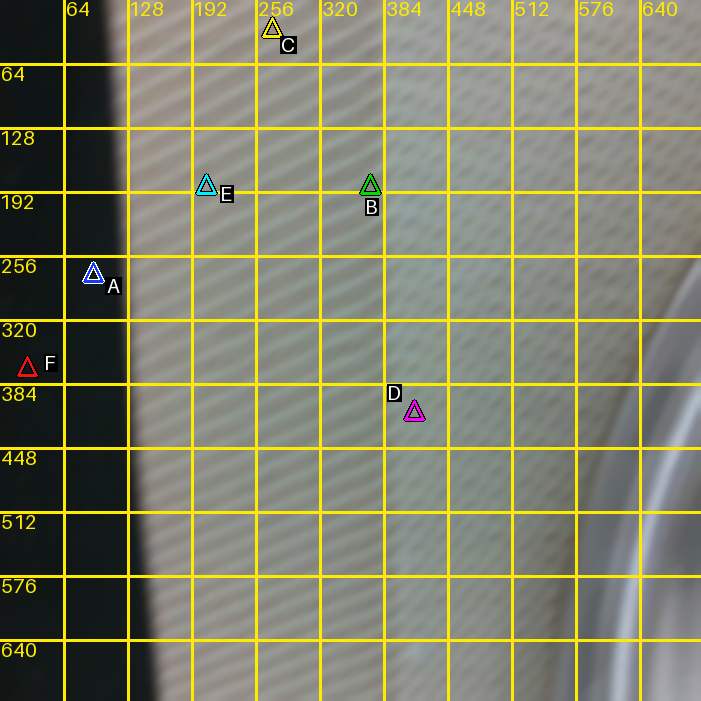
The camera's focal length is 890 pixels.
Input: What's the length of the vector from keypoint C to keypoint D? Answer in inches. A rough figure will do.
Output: 2 inches
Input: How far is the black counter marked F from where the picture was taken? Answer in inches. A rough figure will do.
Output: 6 inches
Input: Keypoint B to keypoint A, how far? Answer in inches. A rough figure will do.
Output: 2 inches
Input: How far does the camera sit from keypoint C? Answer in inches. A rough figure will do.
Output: 6 inches
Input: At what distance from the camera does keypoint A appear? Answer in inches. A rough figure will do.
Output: 6 inches
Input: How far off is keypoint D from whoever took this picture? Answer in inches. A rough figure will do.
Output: 6 inches
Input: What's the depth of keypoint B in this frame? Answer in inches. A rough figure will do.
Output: 6 inches
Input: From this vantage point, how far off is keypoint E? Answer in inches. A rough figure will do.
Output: 6 inches
